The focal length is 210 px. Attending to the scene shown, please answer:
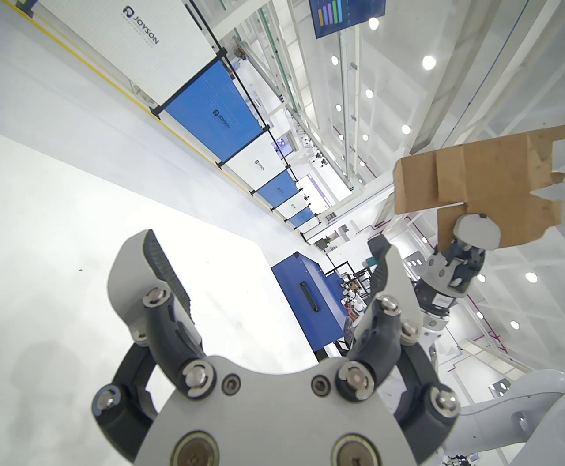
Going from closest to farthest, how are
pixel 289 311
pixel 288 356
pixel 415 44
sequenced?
pixel 288 356, pixel 289 311, pixel 415 44

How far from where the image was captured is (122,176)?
57.04 inches

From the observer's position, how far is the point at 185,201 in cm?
205.8

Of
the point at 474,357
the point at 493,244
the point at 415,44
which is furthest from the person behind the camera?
the point at 474,357

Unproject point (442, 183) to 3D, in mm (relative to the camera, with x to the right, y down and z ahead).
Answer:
(230, -76, 282)

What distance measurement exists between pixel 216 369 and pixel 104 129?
2161 millimetres

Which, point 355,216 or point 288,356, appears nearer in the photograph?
point 288,356

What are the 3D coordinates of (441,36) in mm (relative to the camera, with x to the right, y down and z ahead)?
(2236, -2719, 2533)

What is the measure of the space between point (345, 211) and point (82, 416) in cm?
637.7

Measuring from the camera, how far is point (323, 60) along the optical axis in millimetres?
4583

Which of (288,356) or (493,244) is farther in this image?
(288,356)

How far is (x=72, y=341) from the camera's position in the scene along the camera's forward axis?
7.96 inches

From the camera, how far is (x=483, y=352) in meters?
4.971

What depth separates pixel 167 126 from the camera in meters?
2.726

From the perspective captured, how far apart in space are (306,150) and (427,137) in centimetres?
285.8

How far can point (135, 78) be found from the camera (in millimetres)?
2131

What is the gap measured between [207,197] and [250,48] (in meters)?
4.094

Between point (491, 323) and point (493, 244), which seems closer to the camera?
point (493, 244)

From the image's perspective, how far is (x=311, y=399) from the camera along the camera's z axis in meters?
0.055

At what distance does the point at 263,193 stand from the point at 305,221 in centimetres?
189.6

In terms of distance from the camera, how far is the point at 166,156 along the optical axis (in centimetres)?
221.3

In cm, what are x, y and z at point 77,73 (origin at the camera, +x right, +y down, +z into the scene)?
(-163.5, -136.5, 157.6)

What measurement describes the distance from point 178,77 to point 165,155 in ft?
3.165
